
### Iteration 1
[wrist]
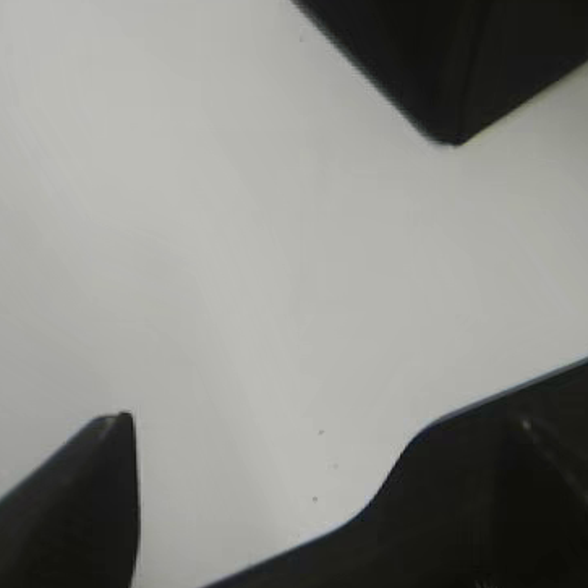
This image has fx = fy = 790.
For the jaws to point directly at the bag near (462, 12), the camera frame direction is up.

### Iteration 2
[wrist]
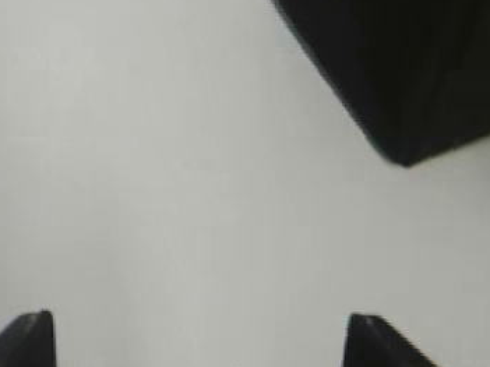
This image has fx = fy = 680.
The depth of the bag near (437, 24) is 32 cm.
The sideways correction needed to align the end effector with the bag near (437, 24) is 11 cm to the right.
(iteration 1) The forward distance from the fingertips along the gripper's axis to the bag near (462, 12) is 23 cm.
